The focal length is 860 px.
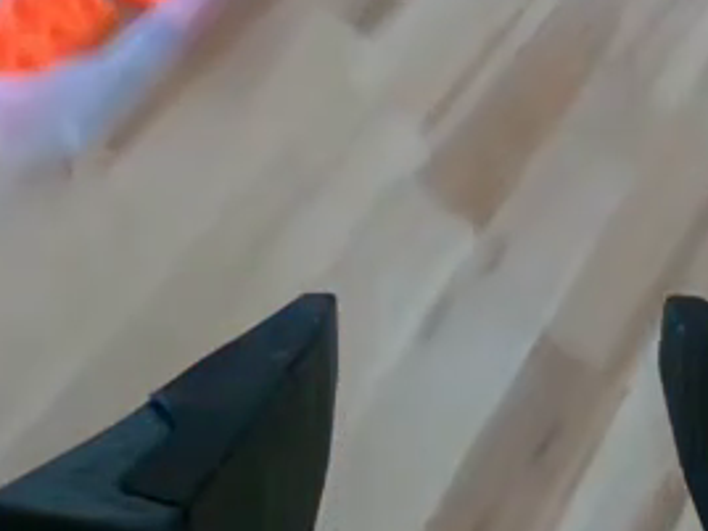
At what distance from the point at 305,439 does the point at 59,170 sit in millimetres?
277

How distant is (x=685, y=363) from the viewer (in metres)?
0.097

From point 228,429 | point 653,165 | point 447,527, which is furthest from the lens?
point 653,165

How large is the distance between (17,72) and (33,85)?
0.033m

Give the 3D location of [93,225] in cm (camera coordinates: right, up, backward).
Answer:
(-9.8, 1.6, -33.3)

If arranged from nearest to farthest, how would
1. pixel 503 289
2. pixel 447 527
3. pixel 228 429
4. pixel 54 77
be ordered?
1. pixel 228 429
2. pixel 54 77
3. pixel 447 527
4. pixel 503 289

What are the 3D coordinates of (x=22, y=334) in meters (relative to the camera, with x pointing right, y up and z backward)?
(-0.117, -0.024, -0.318)

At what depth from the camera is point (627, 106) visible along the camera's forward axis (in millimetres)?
399

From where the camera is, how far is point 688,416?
9.7 cm

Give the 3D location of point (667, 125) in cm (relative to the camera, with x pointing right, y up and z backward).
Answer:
(15.2, 6.8, -40.0)

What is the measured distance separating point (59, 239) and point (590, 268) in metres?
0.217

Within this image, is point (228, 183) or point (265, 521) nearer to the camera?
point (265, 521)

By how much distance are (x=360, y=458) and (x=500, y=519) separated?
0.059 m

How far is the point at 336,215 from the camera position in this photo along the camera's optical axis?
35.3 centimetres

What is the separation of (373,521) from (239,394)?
0.849 feet

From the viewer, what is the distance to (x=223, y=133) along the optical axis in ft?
1.161

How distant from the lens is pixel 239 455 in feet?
0.223

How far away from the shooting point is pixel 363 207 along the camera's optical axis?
0.357 metres

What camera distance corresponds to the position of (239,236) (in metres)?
0.343

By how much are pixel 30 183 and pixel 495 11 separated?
0.719ft

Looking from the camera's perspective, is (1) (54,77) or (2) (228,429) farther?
(1) (54,77)

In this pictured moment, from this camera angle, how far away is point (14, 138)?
1.062 feet

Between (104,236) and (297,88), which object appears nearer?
(104,236)
